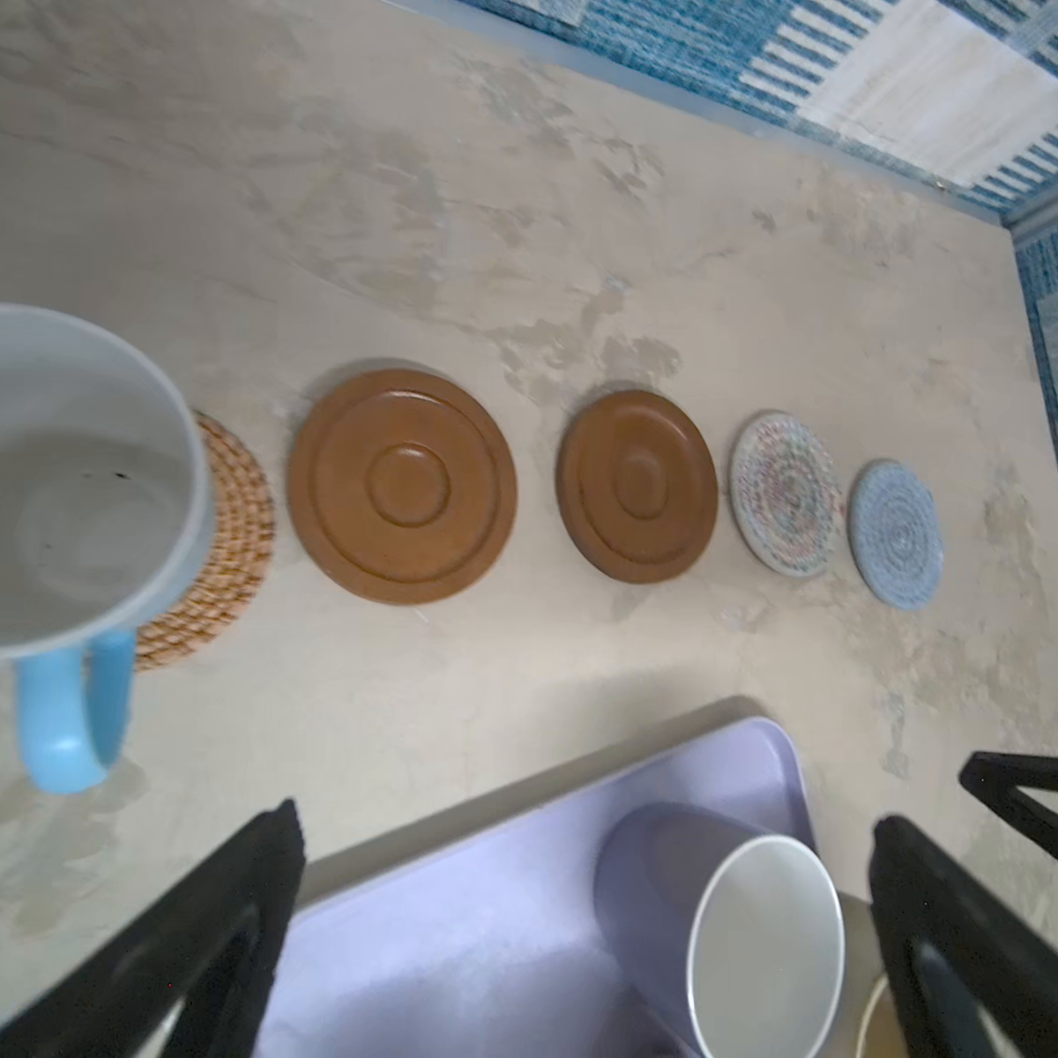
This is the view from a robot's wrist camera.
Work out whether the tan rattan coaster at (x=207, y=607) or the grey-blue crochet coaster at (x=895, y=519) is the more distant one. The grey-blue crochet coaster
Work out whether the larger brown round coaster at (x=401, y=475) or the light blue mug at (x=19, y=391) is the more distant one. The larger brown round coaster
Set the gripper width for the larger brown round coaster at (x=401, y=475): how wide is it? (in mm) 106 mm
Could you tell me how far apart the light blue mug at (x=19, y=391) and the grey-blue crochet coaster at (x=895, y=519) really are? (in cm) 50.1 cm
